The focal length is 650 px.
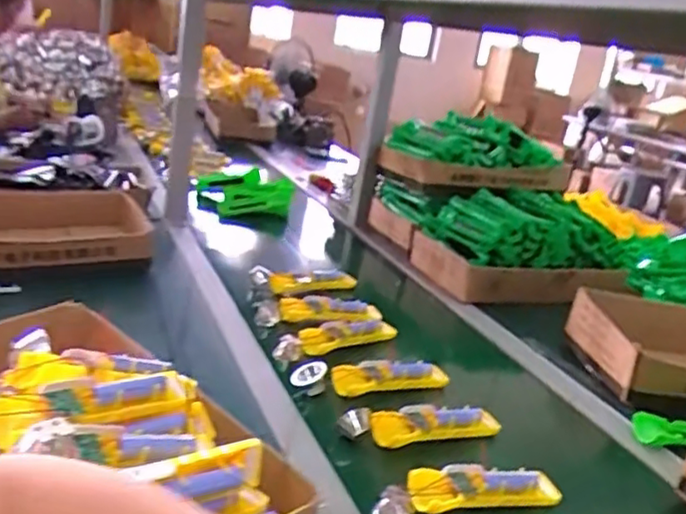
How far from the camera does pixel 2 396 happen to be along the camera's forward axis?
523 millimetres

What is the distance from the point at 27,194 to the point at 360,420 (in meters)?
0.80

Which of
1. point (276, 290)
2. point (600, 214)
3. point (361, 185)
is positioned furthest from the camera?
point (600, 214)

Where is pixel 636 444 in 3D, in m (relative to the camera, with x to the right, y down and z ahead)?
(0.381, 0.244, 0.837)

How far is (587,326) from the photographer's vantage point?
1019 mm

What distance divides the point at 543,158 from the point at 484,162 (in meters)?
0.14

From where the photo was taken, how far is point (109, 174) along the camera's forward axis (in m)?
1.37

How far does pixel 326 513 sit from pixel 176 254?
23.66 inches

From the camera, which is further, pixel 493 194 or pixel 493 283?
pixel 493 194

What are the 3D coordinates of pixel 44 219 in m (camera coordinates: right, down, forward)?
(-0.562, -0.070, 1.215)

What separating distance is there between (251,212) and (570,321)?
81.1 cm

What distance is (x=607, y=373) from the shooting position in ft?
3.16

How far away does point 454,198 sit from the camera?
1324 millimetres

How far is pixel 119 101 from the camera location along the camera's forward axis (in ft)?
8.23

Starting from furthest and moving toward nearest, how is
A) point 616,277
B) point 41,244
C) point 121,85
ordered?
point 121,85
point 616,277
point 41,244

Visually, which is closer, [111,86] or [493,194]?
[493,194]

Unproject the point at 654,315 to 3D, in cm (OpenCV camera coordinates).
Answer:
(53.5, 10.1, 110.7)

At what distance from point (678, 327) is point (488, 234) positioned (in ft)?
1.19

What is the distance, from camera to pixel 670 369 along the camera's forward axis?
35.80 inches

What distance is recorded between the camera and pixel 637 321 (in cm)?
107.1

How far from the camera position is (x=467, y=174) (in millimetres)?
1375

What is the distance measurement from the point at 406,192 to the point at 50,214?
2.354 feet

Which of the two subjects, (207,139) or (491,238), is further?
(207,139)
